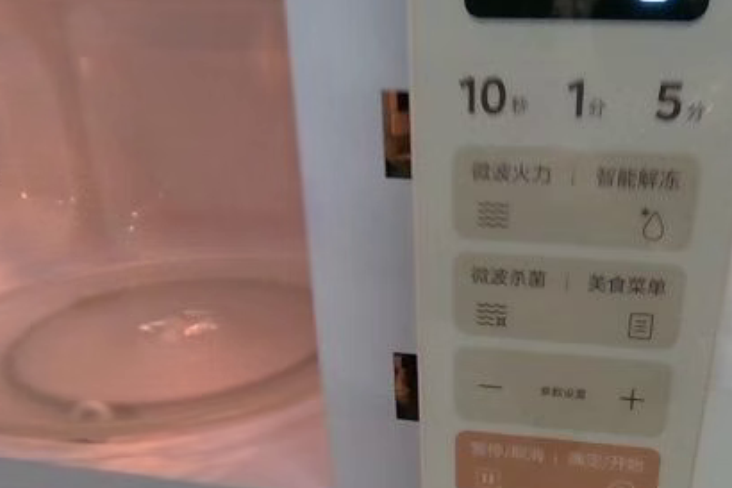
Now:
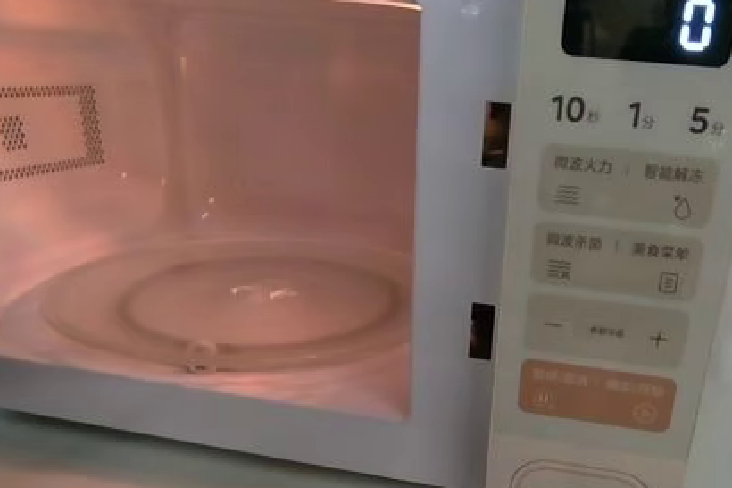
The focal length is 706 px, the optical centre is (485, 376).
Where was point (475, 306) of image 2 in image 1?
[397, 356]
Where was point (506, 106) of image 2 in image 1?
[404, 96]
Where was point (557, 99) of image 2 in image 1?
[468, 83]
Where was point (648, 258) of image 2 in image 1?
[611, 294]
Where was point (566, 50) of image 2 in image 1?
[473, 12]
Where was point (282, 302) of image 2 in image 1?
[200, 340]
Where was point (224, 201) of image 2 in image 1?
[149, 215]
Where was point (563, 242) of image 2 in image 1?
[494, 279]
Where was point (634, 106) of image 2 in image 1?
[575, 86]
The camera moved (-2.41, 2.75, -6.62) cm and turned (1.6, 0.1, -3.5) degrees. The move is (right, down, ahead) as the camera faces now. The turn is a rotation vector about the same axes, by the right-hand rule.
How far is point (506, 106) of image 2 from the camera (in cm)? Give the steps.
Match in image 1: (404, 96)
Lens distortion: small
Without the rotation = (404, 96) rotated by (-1.6, -0.1, 3.5) degrees = (420, 114)
Parallax in x = 420 - 506 = -86 px
Pixels from centre = 420 - 485 = -65 px
Depth = (focal length * move right - pixels from centre * move ahead) / parallax = (706 * (-2.41) - (-65) * (-6.62)) / (-86) = (-1701.46 - 430.3) / (-86) = -2131.76 / (-86) = 24.8 cm
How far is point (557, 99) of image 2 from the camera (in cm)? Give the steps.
Match in image 1: (468, 83)
Lens distortion: small
Without the rotation = (468, 83) rotated by (-1.6, -0.1, 3.5) degrees = (484, 105)
Parallax in x = 484 - 557 = -73 px
Pixels from centre = 484 - 485 = -1 px
Depth = (focal length * move right - pixels from centre * move ahead) / parallax = (706 * (-2.41) - (-1) * (-6.62)) / (-73) = (-1701.46 - 6.62) / (-73) = -1708.08 / (-73) = 23.4 cm
